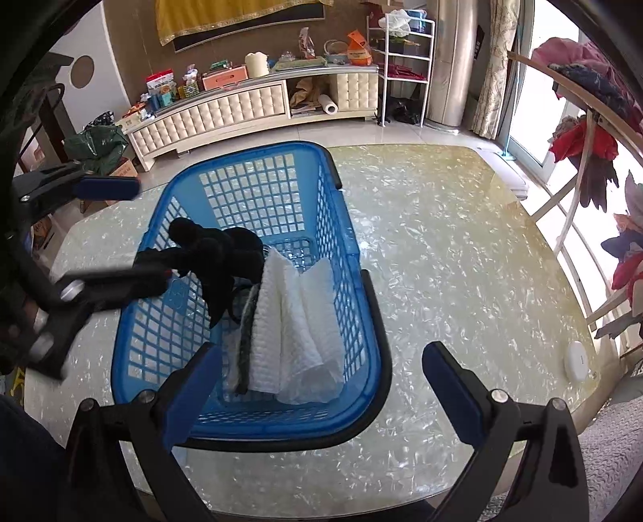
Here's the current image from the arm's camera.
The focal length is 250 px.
Can you tell how far the spot at (397, 184) is from the camera, in m?

0.353 m

What's the camera depth reading for the spot at (340, 431), in m?

0.090 m

quick check: the spot at (436, 403) or the spot at (484, 162) closer to cam?

the spot at (436, 403)

Has the spot at (365, 315) got more than 0.2 m of space between it and the camera? Answer yes or no.

no

Is the spot at (294, 105) nearer the camera than the spot at (252, 447) is? Answer yes or no.

no

Estimate how far the spot at (436, 403) lies from the spot at (340, 431) in the physical scene. Give it in m.

0.152 m

Now find how far the spot at (484, 162) is from the spot at (294, 105). Give it in m.

1.286 m

